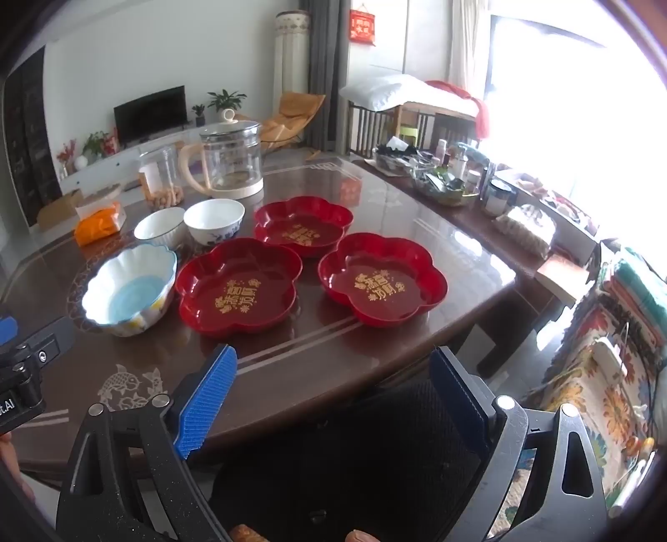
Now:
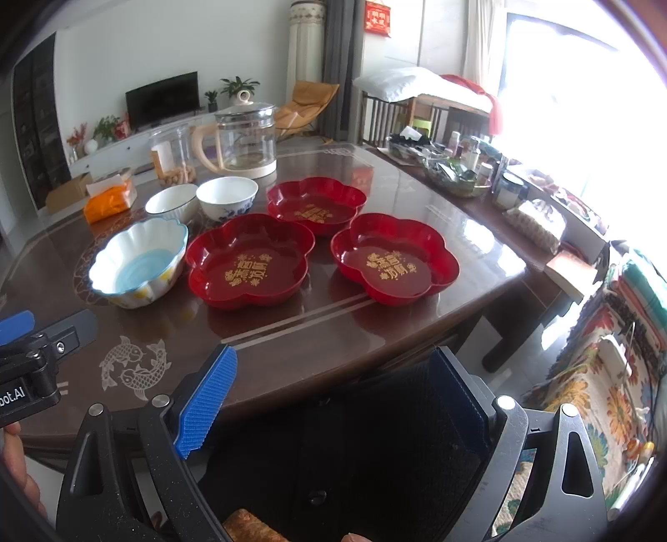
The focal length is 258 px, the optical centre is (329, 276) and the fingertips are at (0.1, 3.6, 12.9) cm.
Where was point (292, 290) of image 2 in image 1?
[282, 317]
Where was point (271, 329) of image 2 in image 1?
[262, 356]
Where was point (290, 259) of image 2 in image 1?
[279, 283]
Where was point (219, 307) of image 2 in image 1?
[210, 336]
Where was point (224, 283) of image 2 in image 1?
[214, 311]
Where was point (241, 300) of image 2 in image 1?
[231, 329]
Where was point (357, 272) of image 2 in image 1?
[344, 297]
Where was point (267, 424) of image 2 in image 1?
[265, 447]
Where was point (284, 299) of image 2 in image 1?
[274, 325]
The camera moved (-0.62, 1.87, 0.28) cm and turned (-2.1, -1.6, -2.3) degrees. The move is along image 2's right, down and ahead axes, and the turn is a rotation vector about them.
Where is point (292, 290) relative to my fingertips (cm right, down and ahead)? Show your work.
Same point in image 1: (282, 317)
Lens distortion: too large to triangulate
Depth ≈ 29.0 cm
Right of the camera = (x − centre x) × depth ÷ focal length = (292 − 329) × 29.0 ÷ 258 = -4.2 cm
Down from the camera = (y − centre y) × depth ÷ focal length = (290 − 276) × 29.0 ÷ 258 = 1.6 cm
From the fingertips = (right, down, depth) − fingertips = (-4.2, 1.6, 29.0) − (0.1, 3.6, 12.9) = (-4.3, -2.0, 16.1) cm
Would the fingertips close on that exact spot? no
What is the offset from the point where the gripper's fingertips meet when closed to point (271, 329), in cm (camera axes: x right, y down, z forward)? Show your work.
Same point in image 1: (262, 356)
Lens distortion: too large to triangulate
Depth ≈ 28.8 cm
Right of the camera ≈ -6.7 cm
Down from the camera ≈ 6.1 cm
From the fingertips = (right, down, depth) − fingertips = (-6.7, 6.1, 28.8) − (0.1, 3.6, 12.9) = (-6.8, 2.5, 15.9) cm
Would the fingertips close on that exact spot? no
